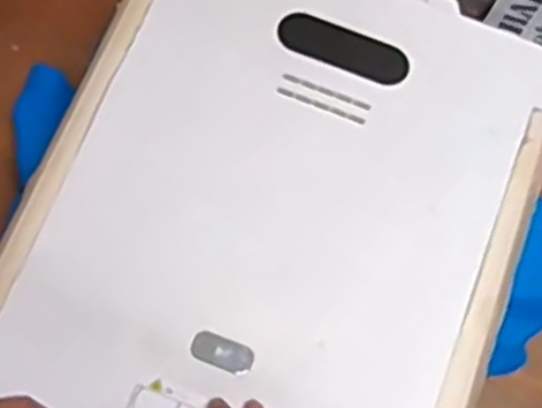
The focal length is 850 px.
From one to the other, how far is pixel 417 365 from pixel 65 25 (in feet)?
1.91

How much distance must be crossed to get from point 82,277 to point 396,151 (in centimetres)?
29.1

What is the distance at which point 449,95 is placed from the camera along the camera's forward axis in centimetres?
78.2

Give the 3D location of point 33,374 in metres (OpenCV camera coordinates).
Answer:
(-0.186, 0.133, 0.653)

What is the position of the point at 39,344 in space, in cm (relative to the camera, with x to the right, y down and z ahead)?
(-18.4, 11.1, 66.2)

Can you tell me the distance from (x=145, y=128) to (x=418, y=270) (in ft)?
0.85

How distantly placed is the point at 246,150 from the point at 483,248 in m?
0.22

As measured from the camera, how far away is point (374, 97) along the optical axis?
0.78 metres

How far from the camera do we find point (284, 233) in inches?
28.46

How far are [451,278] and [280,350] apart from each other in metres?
0.16

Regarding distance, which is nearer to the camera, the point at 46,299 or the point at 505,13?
the point at 46,299

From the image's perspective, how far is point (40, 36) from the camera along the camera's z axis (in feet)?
3.21

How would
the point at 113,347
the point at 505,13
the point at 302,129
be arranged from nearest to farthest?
the point at 113,347 < the point at 302,129 < the point at 505,13

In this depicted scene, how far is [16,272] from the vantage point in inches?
26.69

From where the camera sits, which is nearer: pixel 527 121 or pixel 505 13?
pixel 527 121

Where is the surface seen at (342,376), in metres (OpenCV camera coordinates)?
(0.057, 0.138, 0.682)

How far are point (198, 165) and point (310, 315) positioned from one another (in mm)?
162

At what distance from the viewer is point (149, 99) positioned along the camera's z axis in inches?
29.26

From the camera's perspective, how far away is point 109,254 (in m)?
0.70

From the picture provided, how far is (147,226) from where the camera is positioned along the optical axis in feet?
2.34

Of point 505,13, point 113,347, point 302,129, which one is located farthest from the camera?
point 505,13

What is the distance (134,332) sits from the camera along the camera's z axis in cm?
67.3

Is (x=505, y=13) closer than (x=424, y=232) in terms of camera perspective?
No
